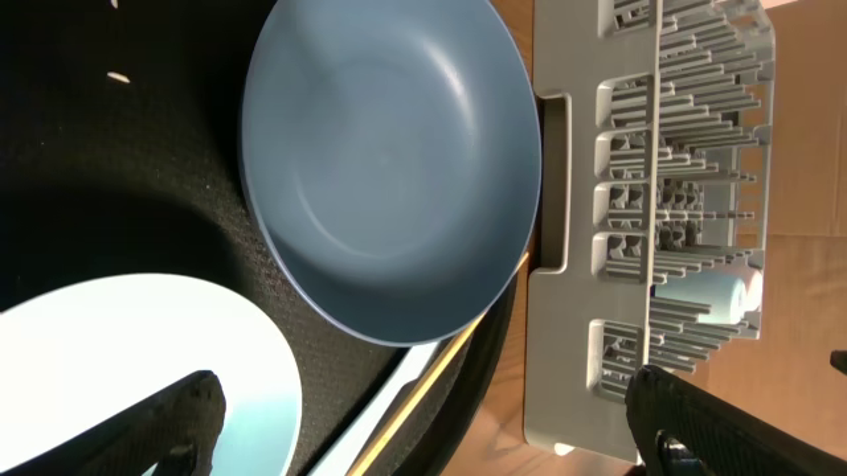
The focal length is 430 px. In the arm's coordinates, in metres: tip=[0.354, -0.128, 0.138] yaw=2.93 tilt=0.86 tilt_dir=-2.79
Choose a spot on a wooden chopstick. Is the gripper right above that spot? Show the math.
Wooden chopstick: at (375, 448)
Going straight down, the gripper lands at: (245, 316)
Gap right in the image ≈ 0.091 m
Gap up in the image ≈ -0.101 m
Image right, in the arm's axes = (cos(yaw), sin(yaw)) = (cos(2.93), sin(2.93)) = (-0.978, 0.210)
Image up, in the arm's axes = (-sin(yaw), cos(yaw)) = (-0.210, -0.978)
Move = gap right × image right + gap up × image up = 0.091 × (-0.978, 0.210) + (-0.101) × (-0.210, -0.978) = (-0.068, 0.118) m
Goal = tip + move = (0.354, -0.128) + (-0.068, 0.118) = (0.286, -0.010) m
Distance to move = √((-0.068)² + 0.118²) = 0.136 m
Lined up (within 0.02 m)? 0.136 ≥ 0.02, so no
